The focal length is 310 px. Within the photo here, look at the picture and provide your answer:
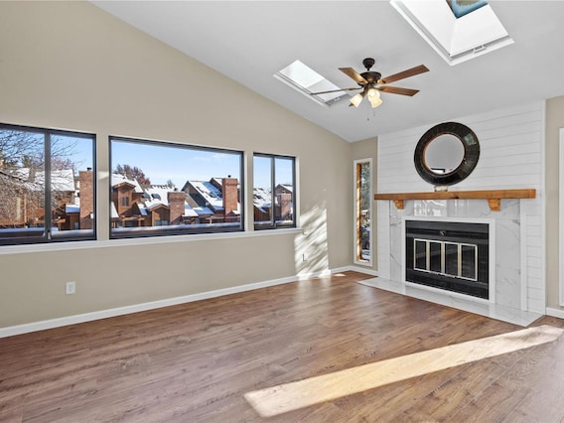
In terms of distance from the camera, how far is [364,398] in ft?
7.18

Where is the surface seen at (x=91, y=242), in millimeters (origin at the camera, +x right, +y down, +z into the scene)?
(-2190, 361, 3585)

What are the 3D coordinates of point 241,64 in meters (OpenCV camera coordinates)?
(-0.55, -1.99, 4.24)

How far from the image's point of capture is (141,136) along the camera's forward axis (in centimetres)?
396

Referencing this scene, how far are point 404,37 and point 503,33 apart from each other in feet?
2.93

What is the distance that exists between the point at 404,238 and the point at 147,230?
156 inches

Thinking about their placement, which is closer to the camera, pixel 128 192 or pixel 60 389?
pixel 60 389

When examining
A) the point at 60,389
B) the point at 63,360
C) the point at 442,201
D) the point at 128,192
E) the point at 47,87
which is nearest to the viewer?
the point at 60,389

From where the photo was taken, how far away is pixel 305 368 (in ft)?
8.44

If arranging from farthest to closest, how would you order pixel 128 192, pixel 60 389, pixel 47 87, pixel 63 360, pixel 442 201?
pixel 442 201 > pixel 128 192 > pixel 47 87 > pixel 63 360 > pixel 60 389

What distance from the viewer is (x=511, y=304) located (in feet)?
13.1

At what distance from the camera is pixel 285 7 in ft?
10.3

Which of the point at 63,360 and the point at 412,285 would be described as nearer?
the point at 63,360

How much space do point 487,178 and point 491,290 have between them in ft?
4.88

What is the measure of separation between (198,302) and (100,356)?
157 cm

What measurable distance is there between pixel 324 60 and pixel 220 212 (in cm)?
253

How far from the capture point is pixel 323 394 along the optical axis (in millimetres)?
2230

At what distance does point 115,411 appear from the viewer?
205cm

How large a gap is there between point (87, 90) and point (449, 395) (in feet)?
14.9

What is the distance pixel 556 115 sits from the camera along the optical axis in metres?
3.70

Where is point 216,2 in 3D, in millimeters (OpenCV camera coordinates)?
(-672, -2156, 3230)

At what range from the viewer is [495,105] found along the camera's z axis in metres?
4.04

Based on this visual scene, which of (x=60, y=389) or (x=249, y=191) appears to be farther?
(x=249, y=191)
